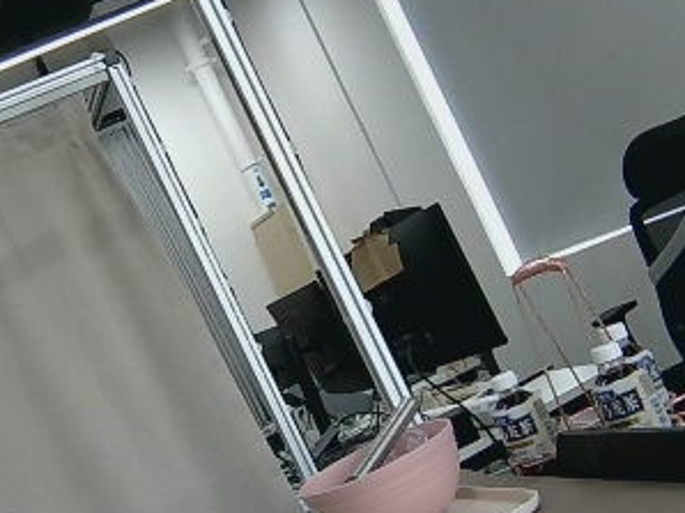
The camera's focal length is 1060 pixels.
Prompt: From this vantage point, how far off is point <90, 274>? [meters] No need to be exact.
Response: 1.9 meters

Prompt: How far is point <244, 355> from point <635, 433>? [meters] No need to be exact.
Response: 1.1 meters

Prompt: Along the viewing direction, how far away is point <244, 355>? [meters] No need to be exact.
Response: 2.0 meters

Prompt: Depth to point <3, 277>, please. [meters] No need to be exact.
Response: 1.9 meters

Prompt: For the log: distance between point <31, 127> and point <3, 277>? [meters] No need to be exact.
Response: 0.3 meters

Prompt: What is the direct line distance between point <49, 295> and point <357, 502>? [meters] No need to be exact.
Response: 0.9 meters

